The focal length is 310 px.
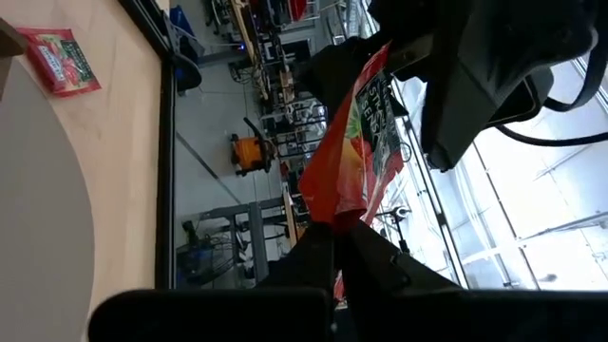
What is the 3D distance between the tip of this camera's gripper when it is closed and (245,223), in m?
2.791

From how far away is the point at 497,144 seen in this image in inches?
121.23

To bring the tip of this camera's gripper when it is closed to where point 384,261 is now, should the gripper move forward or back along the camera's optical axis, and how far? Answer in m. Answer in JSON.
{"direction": "back", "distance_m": 0.039}

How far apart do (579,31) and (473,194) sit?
372.8cm

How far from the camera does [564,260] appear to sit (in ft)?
8.107

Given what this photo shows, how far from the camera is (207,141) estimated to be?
322.4 cm

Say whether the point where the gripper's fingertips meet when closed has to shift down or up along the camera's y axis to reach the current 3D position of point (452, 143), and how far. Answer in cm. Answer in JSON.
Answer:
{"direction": "up", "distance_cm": 2.9}

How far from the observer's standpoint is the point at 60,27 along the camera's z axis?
312mm

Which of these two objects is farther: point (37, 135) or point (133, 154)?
point (133, 154)

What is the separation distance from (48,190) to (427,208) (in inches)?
156.69

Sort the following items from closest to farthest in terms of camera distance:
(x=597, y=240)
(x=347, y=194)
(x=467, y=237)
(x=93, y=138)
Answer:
(x=347, y=194) < (x=93, y=138) < (x=597, y=240) < (x=467, y=237)

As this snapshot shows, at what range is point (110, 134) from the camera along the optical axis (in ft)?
1.191

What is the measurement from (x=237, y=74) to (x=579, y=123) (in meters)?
3.989

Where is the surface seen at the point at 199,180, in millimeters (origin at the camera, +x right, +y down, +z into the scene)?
(-976, 77, 2807)

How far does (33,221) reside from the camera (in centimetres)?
24.4

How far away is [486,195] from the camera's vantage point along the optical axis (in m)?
3.213

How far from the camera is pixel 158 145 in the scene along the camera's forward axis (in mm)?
477

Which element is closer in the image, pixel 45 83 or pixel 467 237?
pixel 45 83

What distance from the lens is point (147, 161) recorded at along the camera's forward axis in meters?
0.437

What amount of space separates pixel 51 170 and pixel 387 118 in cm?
30.0

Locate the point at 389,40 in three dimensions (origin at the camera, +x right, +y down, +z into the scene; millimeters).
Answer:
(46, -72, 167)

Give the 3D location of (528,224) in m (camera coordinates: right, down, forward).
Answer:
(2.039, 0.476, 2.770)

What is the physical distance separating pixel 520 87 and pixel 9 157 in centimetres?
36.2

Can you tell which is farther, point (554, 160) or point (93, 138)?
point (554, 160)

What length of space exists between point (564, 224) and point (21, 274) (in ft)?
10.544

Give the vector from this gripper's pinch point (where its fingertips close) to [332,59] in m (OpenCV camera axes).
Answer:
(0.005, -0.081, 0.060)

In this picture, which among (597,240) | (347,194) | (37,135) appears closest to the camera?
(347,194)
